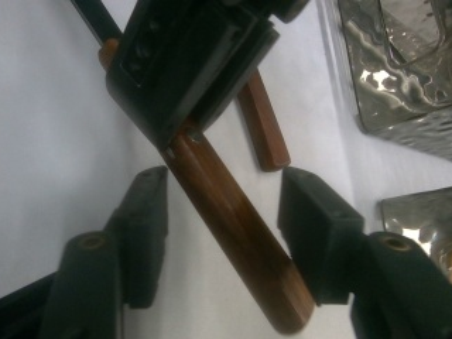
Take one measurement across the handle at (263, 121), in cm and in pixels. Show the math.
True size ≈ 1.6 cm
Opposite edges: (247, 127), (275, 117)
Size in the image = sqrt((275 - 247)^2 + (127 - 117)^2) = 30 px
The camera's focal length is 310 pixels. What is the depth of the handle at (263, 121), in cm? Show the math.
Distance from the camera = focal length * true size / size in the image = 310 * 1.6 / 30 = 16.5 cm
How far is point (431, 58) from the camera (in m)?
0.19
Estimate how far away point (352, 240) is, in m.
0.07
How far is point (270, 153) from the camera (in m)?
0.15
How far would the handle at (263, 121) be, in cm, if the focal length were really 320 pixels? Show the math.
Distance from the camera = focal length * true size / size in the image = 320 * 1.6 / 30 = 17.1 cm
